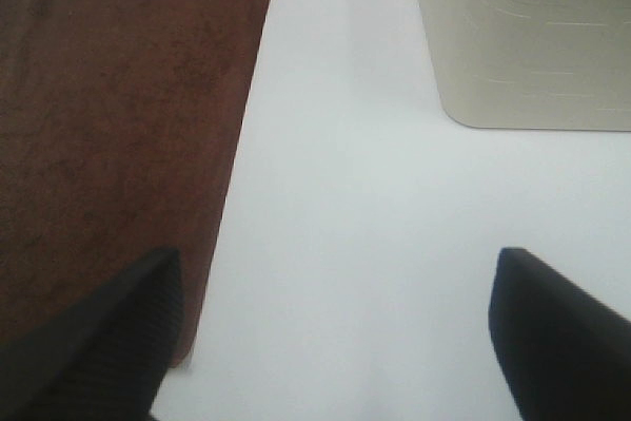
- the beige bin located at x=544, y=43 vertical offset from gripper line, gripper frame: 4 mm up
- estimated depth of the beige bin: 403 mm
